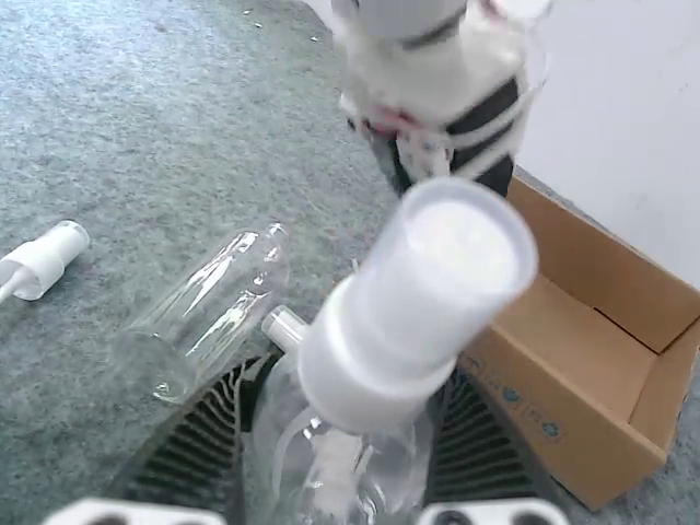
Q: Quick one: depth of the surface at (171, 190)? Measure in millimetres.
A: approx. 324 millimetres
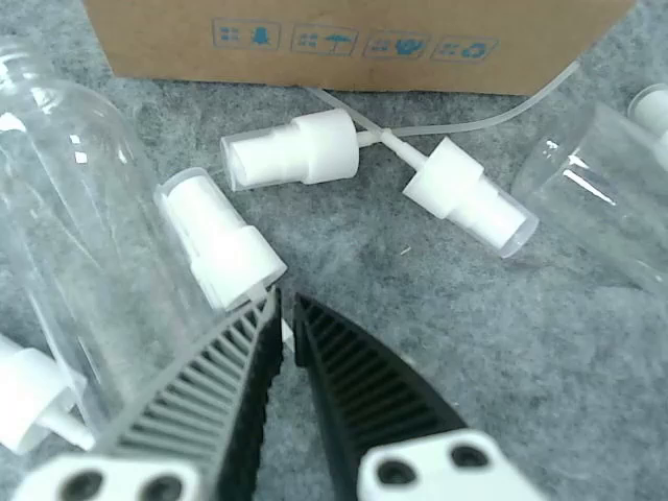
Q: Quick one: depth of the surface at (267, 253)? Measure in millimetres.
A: approx. 143 millimetres
